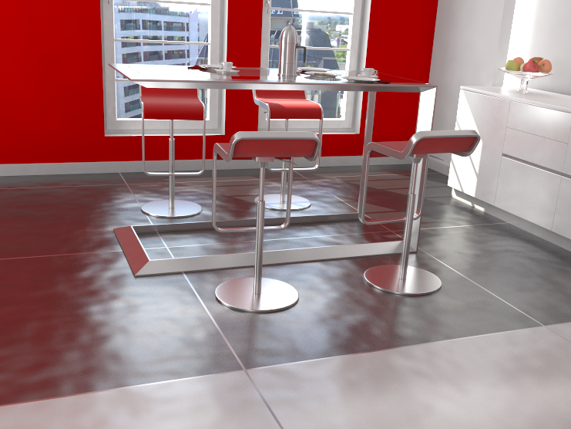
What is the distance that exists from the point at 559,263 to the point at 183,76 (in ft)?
8.07

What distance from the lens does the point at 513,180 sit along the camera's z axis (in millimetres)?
4739

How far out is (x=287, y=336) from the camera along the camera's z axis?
9.79ft

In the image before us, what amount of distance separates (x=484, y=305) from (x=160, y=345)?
1.63 meters

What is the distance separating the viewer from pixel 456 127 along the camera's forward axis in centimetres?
534

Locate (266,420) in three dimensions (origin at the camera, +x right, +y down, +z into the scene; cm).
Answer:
(-7, 72, 235)

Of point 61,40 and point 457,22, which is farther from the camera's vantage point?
point 457,22

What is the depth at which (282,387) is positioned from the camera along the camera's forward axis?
101 inches

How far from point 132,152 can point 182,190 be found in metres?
0.73

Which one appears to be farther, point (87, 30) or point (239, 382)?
point (87, 30)

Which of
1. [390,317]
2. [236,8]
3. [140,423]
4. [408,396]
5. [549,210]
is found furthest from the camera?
[236,8]

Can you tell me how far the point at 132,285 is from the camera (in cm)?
343

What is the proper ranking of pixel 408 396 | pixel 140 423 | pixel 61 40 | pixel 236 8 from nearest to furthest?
pixel 140 423, pixel 408 396, pixel 61 40, pixel 236 8

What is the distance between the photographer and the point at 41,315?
306 cm

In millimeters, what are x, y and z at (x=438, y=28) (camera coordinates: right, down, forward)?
(1408, -1697, 6317)

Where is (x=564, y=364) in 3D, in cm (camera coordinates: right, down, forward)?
(119, 64, 285)

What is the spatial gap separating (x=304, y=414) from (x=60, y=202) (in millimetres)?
2979

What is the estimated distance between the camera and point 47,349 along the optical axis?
277 cm

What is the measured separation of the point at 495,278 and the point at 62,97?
3.55m

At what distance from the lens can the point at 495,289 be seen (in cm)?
363

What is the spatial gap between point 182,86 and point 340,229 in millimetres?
1584

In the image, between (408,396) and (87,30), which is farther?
(87,30)

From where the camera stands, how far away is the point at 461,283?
3.69m
